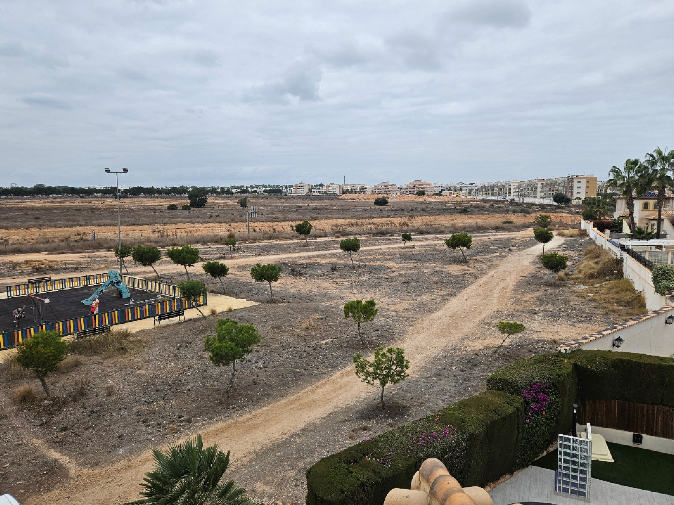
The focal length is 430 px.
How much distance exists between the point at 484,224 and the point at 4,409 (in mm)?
72959

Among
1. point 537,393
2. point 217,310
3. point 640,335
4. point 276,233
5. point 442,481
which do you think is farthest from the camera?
point 276,233

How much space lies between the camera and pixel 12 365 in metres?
15.8

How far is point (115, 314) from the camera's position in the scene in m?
22.2

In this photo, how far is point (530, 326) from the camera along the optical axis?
71.5 ft

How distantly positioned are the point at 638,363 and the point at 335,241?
4498cm

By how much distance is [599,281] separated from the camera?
99.9 feet

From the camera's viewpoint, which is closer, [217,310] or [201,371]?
[201,371]

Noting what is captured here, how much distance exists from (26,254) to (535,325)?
47396 mm

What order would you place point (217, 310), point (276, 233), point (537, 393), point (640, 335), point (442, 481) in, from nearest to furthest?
point (442, 481) < point (537, 393) < point (640, 335) < point (217, 310) < point (276, 233)

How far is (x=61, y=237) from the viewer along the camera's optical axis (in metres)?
56.1

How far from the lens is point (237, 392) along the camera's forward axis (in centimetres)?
1452

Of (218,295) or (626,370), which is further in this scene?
(218,295)

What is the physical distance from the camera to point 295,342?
19283 mm

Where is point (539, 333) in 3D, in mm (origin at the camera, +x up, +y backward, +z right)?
(-3816, -20610, 9531)

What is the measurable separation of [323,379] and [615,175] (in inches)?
1775

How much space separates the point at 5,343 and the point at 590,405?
2252 cm

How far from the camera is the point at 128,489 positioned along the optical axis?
9.46 m

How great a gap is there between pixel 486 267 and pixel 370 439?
32610mm

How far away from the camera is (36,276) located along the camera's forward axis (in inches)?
1342

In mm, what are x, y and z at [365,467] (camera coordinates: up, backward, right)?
(-3663, -7375, 481)

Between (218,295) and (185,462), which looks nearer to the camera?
(185,462)

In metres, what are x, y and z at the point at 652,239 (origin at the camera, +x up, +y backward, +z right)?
(1.13, -37.73, 27.15)
